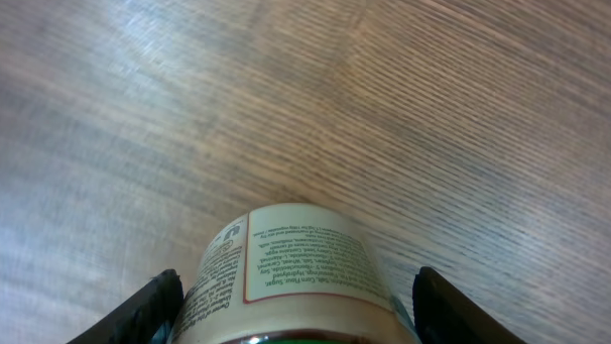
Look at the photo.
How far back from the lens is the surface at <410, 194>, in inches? 6.0 inches
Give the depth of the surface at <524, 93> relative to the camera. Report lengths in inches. 5.8 inches
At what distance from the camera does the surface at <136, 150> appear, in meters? 0.142 meters
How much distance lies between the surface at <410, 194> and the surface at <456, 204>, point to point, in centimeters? 2.3 centimeters
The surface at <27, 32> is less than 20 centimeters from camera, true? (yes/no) Yes
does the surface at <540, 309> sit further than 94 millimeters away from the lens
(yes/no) Yes
